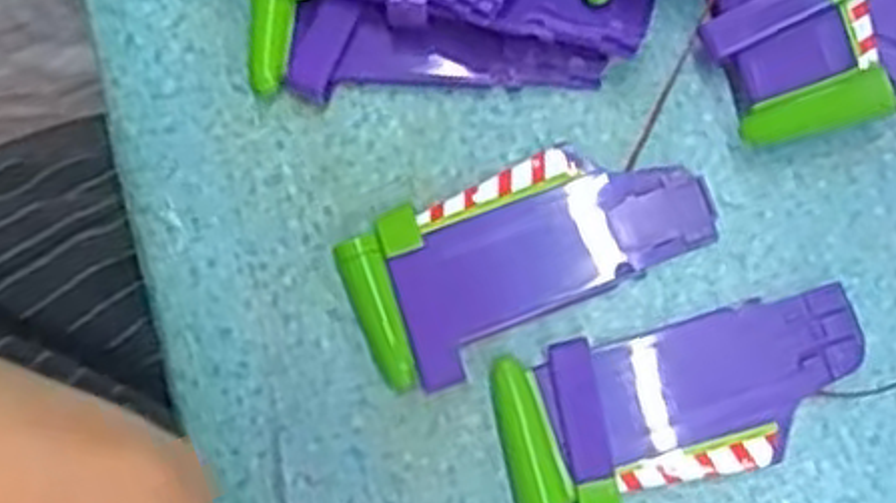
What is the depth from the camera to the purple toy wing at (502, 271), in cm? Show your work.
Edge pixels: (375, 365), (702, 179)
True size across the view ~ 9.3 cm
Size in pixels = sqrt((702 - 375)**2 + (365 - 179)**2) = 376 px
Focal length ~ 1220 px
Depth = focal length * true size / size in pixels = 1220 * 9.3 / 376 = 30.2 cm
